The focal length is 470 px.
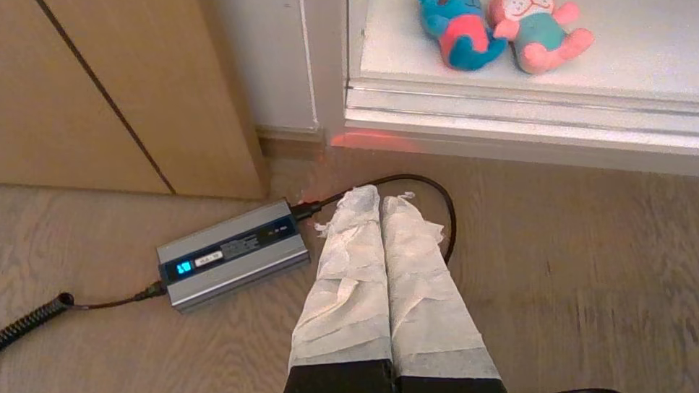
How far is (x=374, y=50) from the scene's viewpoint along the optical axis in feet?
2.85

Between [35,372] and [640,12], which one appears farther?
[640,12]

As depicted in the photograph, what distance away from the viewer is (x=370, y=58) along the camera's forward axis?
859 millimetres

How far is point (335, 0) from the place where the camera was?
23.48 inches

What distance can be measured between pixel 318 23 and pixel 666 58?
641mm

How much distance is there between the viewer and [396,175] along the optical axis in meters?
0.84

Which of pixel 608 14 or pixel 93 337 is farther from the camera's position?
pixel 608 14

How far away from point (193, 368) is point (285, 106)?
43.2 cm

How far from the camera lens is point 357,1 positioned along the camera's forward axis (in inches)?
29.81

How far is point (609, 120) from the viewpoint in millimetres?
815

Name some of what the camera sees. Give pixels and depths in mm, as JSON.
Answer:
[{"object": "wooden floor", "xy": [590, 283], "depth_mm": 754}, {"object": "grey power adapter", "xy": [232, 254], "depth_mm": 715}]

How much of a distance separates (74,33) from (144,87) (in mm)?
91

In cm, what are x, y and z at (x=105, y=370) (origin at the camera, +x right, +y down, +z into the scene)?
(-36.9, 26.2, 67.9)

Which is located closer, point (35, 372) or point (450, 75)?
point (35, 372)

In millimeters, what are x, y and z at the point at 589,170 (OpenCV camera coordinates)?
(421, -46, 854)

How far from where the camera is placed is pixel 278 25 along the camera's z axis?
0.62 meters

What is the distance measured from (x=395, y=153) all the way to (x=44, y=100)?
0.55 metres

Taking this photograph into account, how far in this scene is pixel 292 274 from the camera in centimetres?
75.5
